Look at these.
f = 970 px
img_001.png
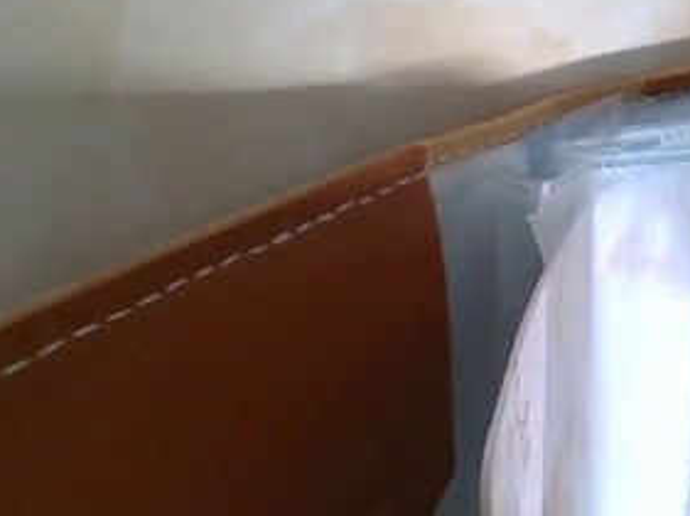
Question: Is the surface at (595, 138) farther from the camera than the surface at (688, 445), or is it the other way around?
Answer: surface at (688, 445)

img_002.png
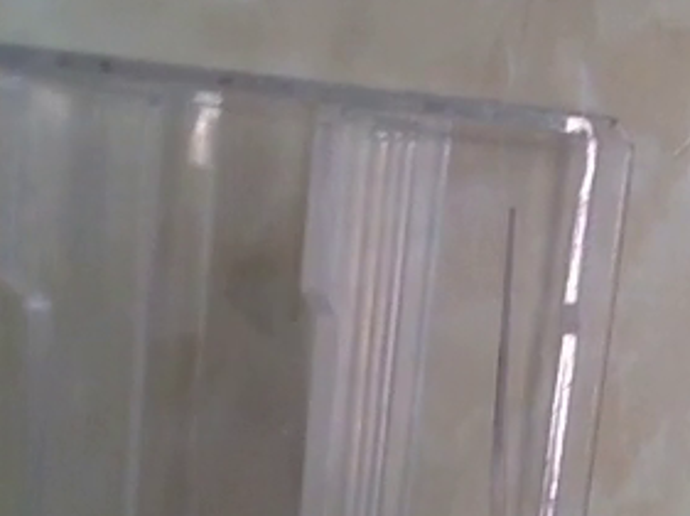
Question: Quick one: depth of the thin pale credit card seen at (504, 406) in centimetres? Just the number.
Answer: 16.9

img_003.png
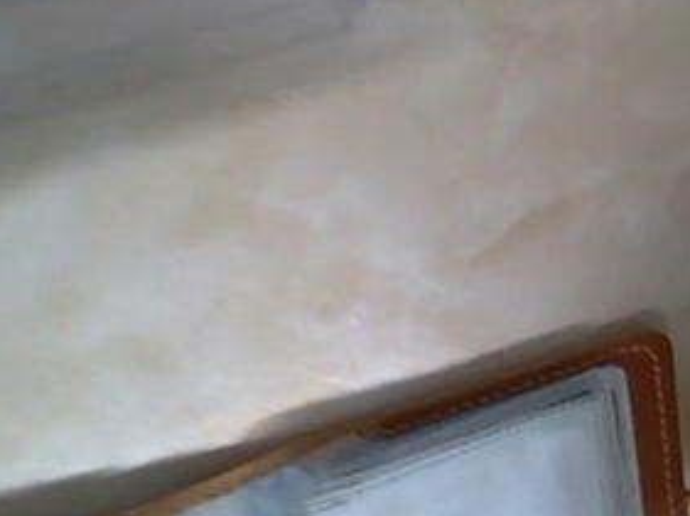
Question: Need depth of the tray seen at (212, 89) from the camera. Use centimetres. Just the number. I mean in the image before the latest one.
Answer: 16.3

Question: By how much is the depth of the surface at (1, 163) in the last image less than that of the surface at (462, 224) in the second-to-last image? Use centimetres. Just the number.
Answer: 2.2

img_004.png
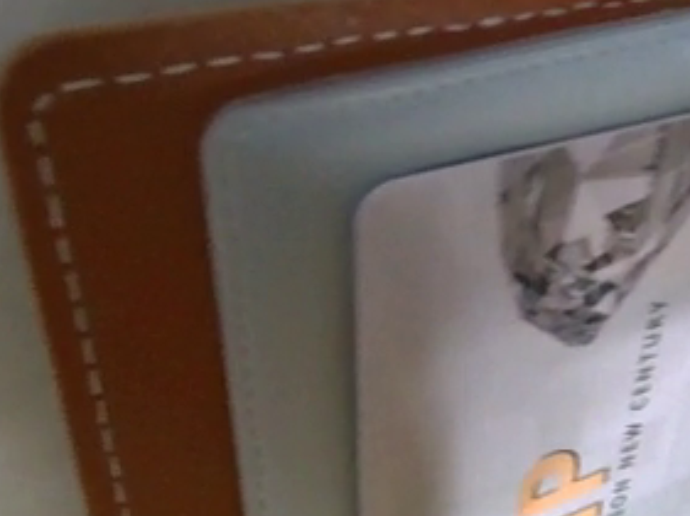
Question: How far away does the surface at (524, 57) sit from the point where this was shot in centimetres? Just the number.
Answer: 7.6

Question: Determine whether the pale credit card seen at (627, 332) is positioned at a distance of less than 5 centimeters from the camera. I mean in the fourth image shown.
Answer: no

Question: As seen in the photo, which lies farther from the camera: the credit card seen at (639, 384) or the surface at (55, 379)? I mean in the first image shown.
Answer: credit card seen at (639, 384)

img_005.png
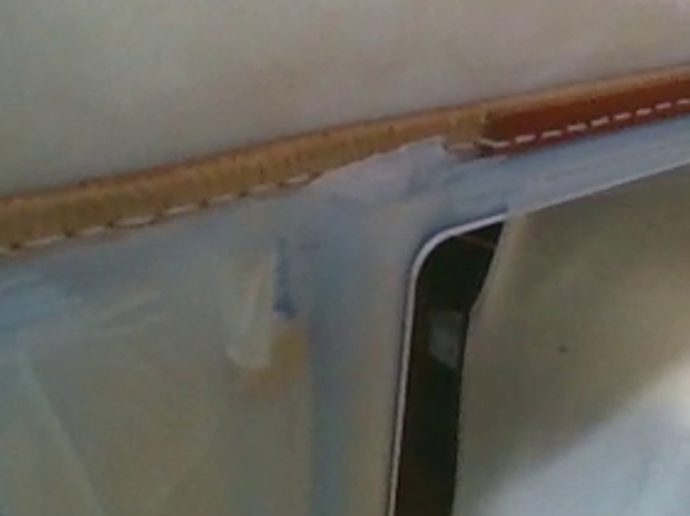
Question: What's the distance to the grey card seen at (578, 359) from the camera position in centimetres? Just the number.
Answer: 9.4

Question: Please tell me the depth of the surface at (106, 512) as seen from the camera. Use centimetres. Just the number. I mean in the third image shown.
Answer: 16.1

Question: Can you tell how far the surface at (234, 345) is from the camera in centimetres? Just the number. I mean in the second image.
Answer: 16.8

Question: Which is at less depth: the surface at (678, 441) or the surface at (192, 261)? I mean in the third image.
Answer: surface at (192, 261)

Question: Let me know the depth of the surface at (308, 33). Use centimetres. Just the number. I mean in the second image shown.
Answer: 16.1

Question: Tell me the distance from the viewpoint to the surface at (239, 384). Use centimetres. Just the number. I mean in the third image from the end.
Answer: 16.1

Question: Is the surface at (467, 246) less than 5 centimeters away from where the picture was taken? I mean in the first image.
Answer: no

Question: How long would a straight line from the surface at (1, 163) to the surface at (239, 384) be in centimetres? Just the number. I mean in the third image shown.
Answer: 4.9

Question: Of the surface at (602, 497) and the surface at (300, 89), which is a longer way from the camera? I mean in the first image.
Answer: surface at (602, 497)

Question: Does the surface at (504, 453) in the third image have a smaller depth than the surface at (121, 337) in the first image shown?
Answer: no

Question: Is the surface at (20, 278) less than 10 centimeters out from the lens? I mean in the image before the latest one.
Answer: yes

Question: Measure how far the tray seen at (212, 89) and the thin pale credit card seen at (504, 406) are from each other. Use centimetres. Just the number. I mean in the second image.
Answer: 7.3

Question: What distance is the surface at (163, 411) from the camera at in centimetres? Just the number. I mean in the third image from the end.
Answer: 15.8

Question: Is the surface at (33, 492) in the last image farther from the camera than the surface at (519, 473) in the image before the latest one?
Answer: no

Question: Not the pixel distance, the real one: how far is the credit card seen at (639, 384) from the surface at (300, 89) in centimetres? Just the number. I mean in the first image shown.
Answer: 6.2

